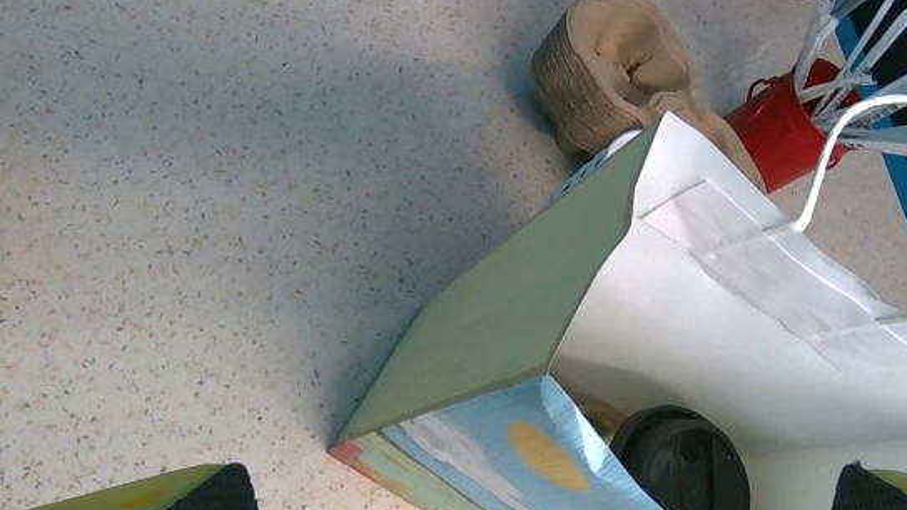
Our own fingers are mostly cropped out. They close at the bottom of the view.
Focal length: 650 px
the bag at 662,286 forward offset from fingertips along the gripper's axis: 0.21 m.
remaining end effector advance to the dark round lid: 0.19 m.
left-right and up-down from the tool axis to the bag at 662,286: Right: 0.06 m / down: 0.08 m.
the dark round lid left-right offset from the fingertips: Right: 0.07 m.
